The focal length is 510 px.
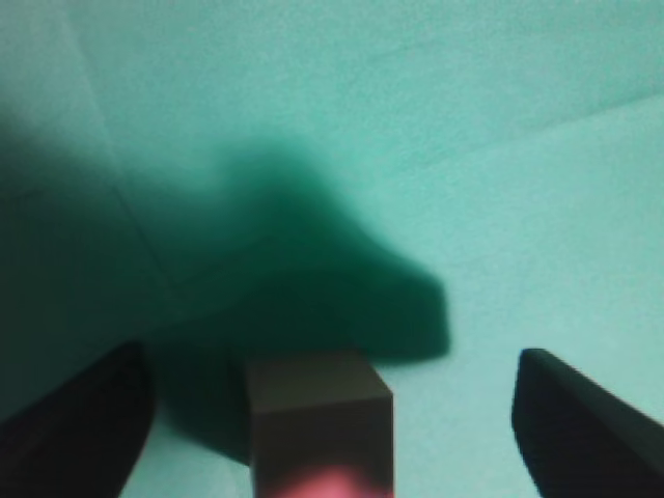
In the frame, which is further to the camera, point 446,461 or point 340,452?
point 446,461

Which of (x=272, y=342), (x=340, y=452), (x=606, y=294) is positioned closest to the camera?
(x=340, y=452)

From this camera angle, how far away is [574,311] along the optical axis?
0.493 feet

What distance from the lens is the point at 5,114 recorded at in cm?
11.1

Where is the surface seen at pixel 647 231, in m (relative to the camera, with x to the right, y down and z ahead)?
(0.094, 0.000, 0.153)

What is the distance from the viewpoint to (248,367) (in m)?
0.126

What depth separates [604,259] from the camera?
151mm

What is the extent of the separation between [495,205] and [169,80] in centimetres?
9.0

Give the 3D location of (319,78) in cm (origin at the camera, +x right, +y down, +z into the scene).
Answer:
(-0.4, -3.7, 12.6)

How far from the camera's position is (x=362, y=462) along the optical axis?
10.8cm

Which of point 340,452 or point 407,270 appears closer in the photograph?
point 340,452

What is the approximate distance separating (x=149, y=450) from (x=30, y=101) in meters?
0.087

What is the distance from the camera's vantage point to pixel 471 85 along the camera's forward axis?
13.5cm

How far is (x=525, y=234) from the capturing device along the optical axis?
14.4 cm

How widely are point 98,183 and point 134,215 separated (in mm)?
11

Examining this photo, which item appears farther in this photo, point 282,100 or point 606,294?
point 606,294

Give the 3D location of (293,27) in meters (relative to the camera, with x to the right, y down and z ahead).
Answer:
(-0.010, -0.049, 0.123)

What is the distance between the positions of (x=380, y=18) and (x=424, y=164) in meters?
0.038

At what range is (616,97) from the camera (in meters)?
0.145

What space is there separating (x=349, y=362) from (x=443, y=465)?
4.9cm

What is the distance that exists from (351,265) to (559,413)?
0.192ft

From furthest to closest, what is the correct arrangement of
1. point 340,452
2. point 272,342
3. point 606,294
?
point 606,294, point 272,342, point 340,452

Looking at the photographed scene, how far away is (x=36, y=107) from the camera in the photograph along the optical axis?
0.368 feet
